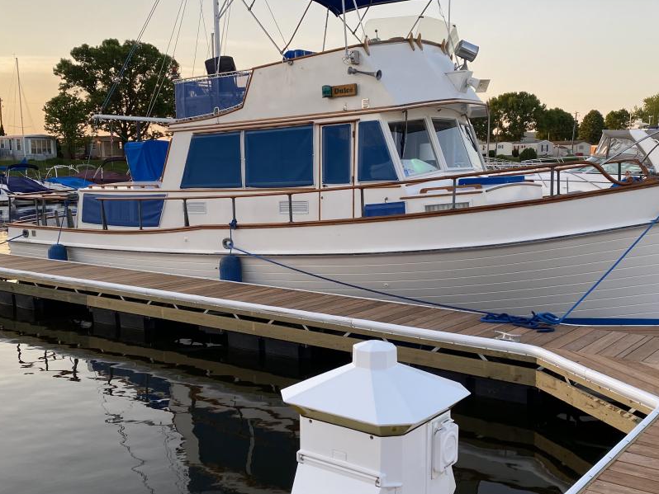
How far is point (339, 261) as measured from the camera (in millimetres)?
9047

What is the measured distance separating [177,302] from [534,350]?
5073mm

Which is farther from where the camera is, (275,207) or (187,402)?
(275,207)

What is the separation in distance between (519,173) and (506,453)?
307 centimetres

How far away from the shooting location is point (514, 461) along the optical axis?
619 centimetres

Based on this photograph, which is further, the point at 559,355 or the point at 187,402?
the point at 187,402

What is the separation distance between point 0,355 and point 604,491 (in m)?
9.04

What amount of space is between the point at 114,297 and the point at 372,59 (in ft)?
17.5

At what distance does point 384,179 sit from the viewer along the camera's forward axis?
9227 millimetres

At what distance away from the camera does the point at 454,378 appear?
7.66m

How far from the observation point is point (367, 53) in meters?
9.29

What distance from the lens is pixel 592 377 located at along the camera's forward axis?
5777 millimetres

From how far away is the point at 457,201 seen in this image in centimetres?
875

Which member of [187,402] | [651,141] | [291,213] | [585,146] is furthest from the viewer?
[585,146]

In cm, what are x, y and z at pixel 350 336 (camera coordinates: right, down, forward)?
(25, 106, 771)

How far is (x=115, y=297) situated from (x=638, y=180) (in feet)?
24.7

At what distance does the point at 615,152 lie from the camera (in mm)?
16373

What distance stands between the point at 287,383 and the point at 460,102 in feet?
15.2

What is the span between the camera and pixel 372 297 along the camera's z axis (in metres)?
9.04

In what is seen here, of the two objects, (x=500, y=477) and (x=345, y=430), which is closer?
(x=345, y=430)

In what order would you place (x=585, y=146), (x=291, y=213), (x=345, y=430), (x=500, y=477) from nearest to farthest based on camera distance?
(x=345, y=430) → (x=500, y=477) → (x=291, y=213) → (x=585, y=146)

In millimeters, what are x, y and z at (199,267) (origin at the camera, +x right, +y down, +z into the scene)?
(-2149, 343, 10774)

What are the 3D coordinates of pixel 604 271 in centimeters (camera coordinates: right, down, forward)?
(307, 28, 741)
